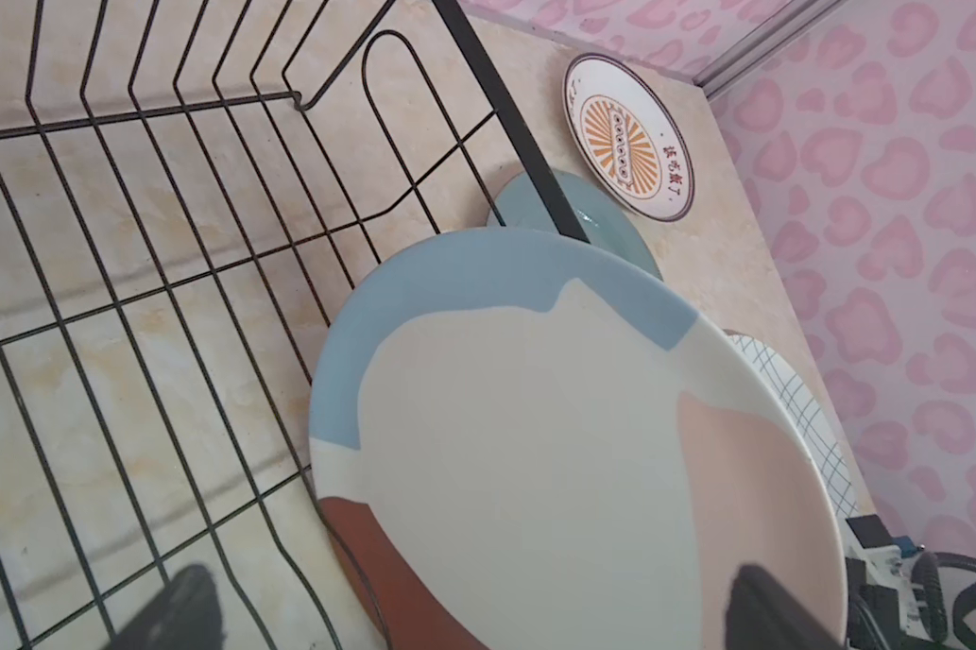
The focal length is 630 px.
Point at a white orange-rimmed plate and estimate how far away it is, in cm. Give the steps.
Pixel: (626, 135)
Edges: (577, 58), (679, 219)
Size in pixels = √((679 - 577)² + (219 - 58)²) = 191 px
True size ≈ 20.0 cm
Depth = focal length × true size / size in pixels = 630 × 20.0 / 191 = 66.0 cm
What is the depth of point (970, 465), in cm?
70.8
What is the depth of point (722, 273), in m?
0.731
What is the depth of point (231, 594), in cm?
32.1
